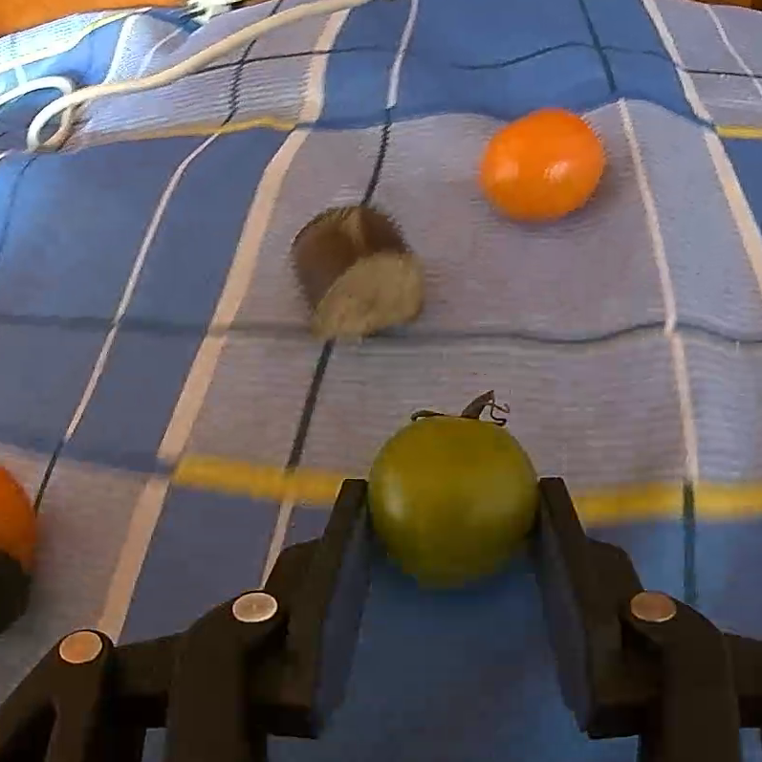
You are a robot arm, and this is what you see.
If the green fruit located at x=450, y=484 gets picked up only if it is not closer to the camera than the small orange fruit located at x=540, y=169, does the green fruit located at x=450, y=484 get picked up?
Answer:
no
With y measured upward from the image's bottom edge, is the y of the green fruit located at x=450, y=484 less than the y of the small orange fruit located at x=540, y=169?
Answer:
yes
Pulling a blind down over this picture from the top, which disappears first: the small orange fruit located at x=540, y=169 or the green fruit located at x=450, y=484?
Answer:
the small orange fruit
If an editor dragged the two together until they overlapped, respecting occlusion by depth, which of the green fruit located at x=450, y=484 or the small orange fruit located at x=540, y=169 would stay fully visible?
Answer:
the green fruit
